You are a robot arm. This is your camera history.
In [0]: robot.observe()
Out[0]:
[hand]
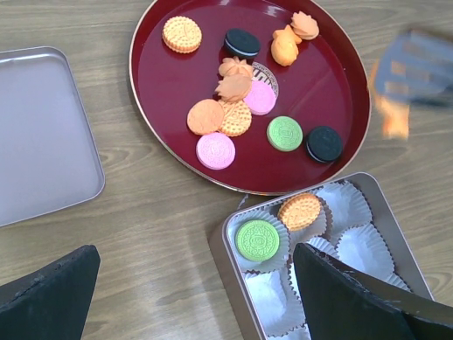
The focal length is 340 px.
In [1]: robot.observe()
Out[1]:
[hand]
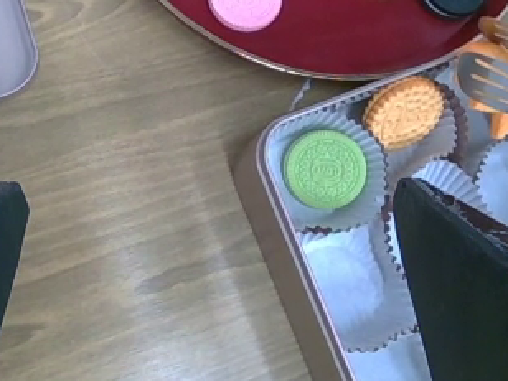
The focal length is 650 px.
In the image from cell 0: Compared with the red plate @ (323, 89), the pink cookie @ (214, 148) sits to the left in the photo.
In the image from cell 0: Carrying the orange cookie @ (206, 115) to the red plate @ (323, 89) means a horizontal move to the right in the frame.
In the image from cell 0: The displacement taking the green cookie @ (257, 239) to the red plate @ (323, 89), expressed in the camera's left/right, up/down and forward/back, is 10.1 centimeters to the right, 18.9 centimeters up and 8.6 centimeters forward.
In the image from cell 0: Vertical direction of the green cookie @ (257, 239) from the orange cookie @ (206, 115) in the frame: down
